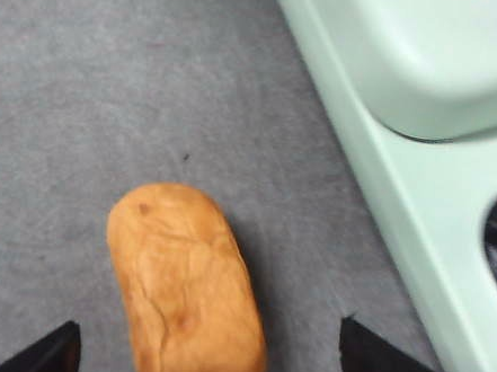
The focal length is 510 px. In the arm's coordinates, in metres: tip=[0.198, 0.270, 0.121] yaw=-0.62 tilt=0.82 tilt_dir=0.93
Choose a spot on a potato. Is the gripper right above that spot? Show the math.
Potato: pixel (186, 302)
Going straight down, the gripper lands at: (206, 368)
Gap right in the image: about -0.007 m
Gap up in the image: about 0.021 m
Image right, in the arm's axes = (cos(yaw), sin(yaw)) = (cos(-0.62), sin(-0.62)) = (0.814, -0.581)
Image up, in the arm's axes = (-sin(yaw), cos(yaw)) = (0.581, 0.814)
Move = gap right * image right + gap up * image up = -0.007 * (0.814, -0.581) + 0.021 * (0.581, 0.814) = (0.007, 0.021) m
New position = tip + move = (0.198, 0.270) + (0.007, 0.021) = (0.205, 0.291) m
Length of the move = sqrt(0.007^2 + 0.021^2) = 0.022 m
Lined up (within 0.02 m)? 0.022 >= 0.02, so no
